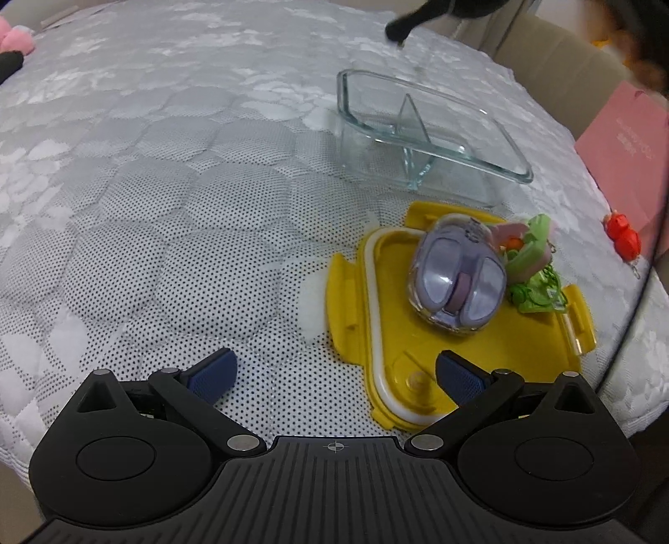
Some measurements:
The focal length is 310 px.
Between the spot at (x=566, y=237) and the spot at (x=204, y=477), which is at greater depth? the spot at (x=566, y=237)
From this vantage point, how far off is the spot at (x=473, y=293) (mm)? approximately 167mm
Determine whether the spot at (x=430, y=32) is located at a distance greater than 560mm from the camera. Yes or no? yes
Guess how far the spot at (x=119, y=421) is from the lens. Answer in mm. approximately 58mm
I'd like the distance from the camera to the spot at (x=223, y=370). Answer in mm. approximately 123mm
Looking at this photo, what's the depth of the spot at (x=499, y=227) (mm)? approximately 210mm
